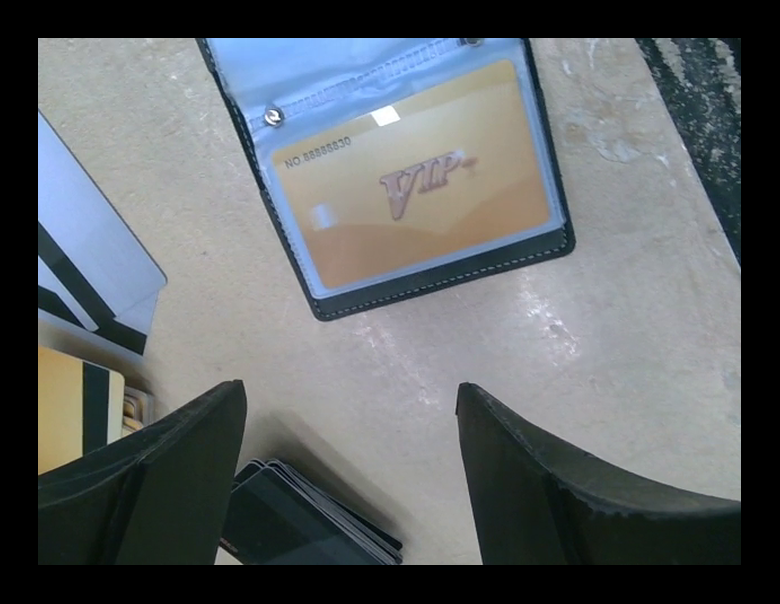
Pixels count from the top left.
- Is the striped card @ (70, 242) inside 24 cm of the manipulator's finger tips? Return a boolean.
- true
